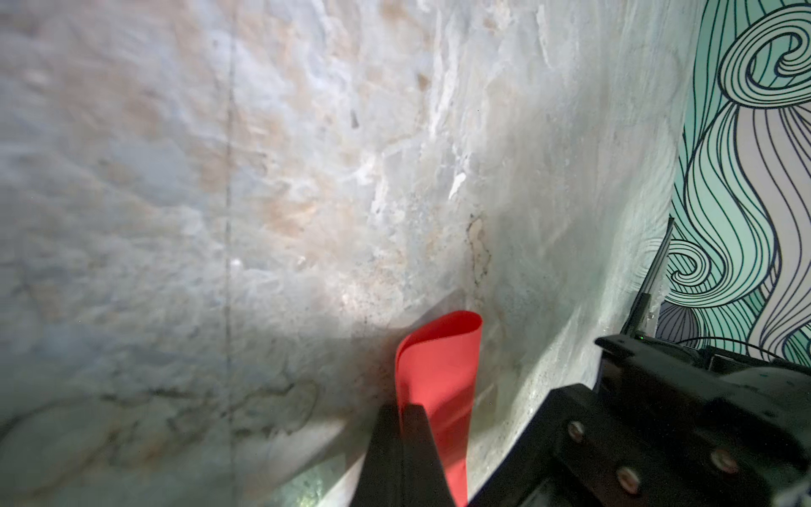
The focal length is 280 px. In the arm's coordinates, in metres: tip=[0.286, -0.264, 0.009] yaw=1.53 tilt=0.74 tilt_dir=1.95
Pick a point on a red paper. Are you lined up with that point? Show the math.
Red paper: at (438, 359)
Spot straight below the gripper: (389, 408)
Error right in the picture ≈ 0.021 m
Error up in the picture ≈ 0.012 m
Picture right, in the arm's axes = (cos(yaw), sin(yaw)) = (cos(1.53), sin(1.53)) = (0.041, 0.999)
Picture up, in the arm's axes = (-sin(yaw), cos(yaw)) = (-0.999, 0.041)
Move = error right × picture right + error up × picture up = 0.021 × (0.041, 0.999) + 0.012 × (-0.999, 0.041) = (-0.011, 0.021) m
Goal = tip + move = (0.286, -0.264) + (-0.011, 0.021) = (0.275, -0.243) m
Distance to move = √((-0.011)² + 0.021²) = 0.024 m
Lined up (within 0.02 m)? 0.024 ≥ 0.02, so no
